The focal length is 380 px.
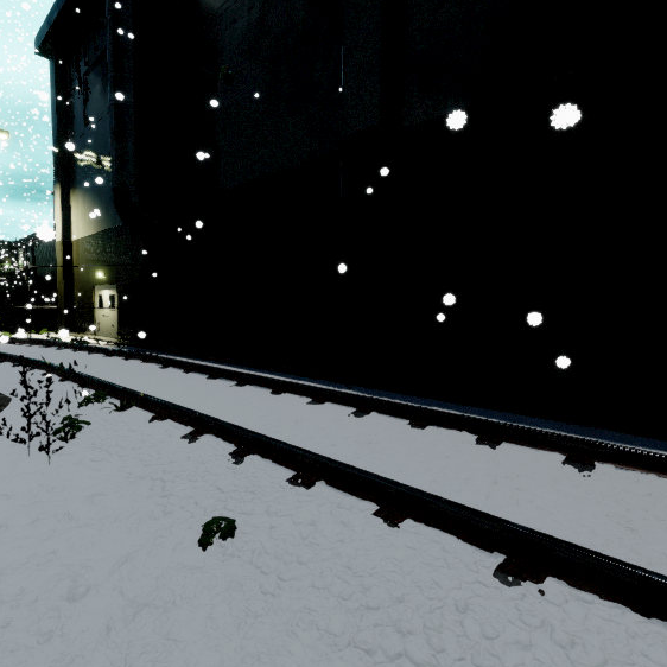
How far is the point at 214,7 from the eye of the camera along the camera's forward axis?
443 inches

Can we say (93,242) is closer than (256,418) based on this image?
No

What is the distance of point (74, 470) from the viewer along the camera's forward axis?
142 inches

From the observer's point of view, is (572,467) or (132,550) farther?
(572,467)

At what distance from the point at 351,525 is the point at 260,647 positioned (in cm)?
95

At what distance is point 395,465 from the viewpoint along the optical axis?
3610 millimetres

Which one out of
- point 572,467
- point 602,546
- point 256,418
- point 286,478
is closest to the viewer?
point 602,546

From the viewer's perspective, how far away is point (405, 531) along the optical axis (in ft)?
8.32

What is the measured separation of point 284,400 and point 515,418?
137 inches

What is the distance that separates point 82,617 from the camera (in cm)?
192

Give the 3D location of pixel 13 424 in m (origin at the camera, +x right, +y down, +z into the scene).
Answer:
(-4.34, 1.24, 4.97)

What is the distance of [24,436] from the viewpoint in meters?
4.52

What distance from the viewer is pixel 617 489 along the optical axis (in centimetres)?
325

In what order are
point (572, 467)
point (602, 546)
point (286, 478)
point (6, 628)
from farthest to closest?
point (572, 467) → point (286, 478) → point (602, 546) → point (6, 628)

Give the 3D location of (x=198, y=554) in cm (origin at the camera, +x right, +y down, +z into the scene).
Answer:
(-88, 144, 244)

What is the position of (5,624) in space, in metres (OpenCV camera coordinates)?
(-1.65, 1.46, 1.85)

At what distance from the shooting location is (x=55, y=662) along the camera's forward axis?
1.67 m

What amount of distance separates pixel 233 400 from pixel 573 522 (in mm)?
4623

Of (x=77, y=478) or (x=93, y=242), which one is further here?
(x=93, y=242)

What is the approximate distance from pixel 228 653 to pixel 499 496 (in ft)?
7.43

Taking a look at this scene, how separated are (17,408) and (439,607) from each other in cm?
661

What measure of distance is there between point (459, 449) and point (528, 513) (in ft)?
4.17

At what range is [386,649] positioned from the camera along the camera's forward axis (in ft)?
5.86
